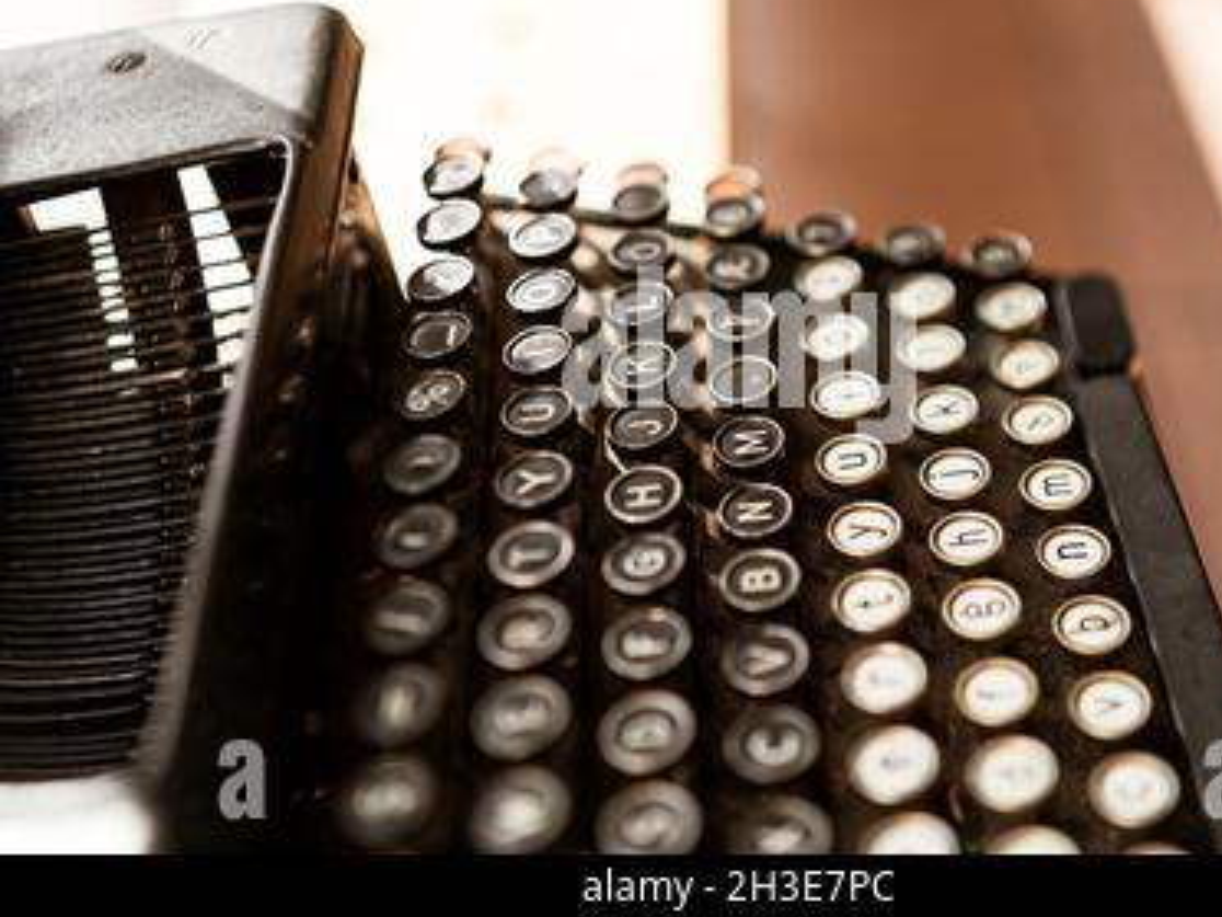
Tell me the actual length of the round typewriter key located at column 648, row 820. No need to be exact.
15 millimeters

Can you estimate how wide the white key cap located at column 1108, row 705 actually is? No need to be exact.
12 millimeters

